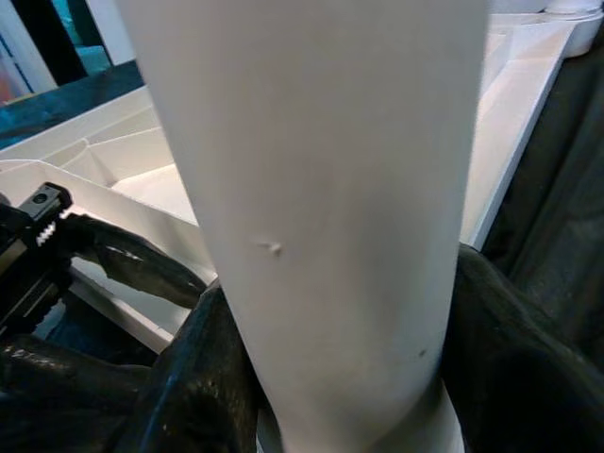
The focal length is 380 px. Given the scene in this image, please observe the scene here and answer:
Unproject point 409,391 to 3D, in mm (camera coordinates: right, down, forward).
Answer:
(17, 27, 61)

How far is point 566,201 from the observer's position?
0.223 m

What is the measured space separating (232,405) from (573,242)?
0.204 meters

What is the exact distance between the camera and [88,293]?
0.577 ft

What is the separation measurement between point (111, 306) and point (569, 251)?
21.8 cm

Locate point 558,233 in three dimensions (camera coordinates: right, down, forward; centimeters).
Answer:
(13.6, 0.6, 20.3)

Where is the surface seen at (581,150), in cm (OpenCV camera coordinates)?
(19.1, -4.9, 26.1)

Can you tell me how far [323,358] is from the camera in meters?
0.055

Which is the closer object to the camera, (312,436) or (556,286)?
(312,436)

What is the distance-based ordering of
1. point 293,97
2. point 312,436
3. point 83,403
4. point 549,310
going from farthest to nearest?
point 549,310
point 83,403
point 312,436
point 293,97

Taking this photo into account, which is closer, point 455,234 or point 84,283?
point 455,234

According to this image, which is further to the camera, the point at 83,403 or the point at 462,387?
the point at 83,403

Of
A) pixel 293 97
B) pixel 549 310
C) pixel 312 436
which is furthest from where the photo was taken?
pixel 549 310

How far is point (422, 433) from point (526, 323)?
2.8 centimetres

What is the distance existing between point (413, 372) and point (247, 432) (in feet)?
0.095

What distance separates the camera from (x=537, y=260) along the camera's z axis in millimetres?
189

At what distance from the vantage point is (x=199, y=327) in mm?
62

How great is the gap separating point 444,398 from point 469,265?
0.025 meters

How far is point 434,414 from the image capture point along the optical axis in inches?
2.68

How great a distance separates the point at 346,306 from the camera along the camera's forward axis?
0.170ft

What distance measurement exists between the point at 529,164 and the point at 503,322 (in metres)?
0.235

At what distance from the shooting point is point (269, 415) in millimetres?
69

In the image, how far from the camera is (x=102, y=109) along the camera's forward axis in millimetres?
281
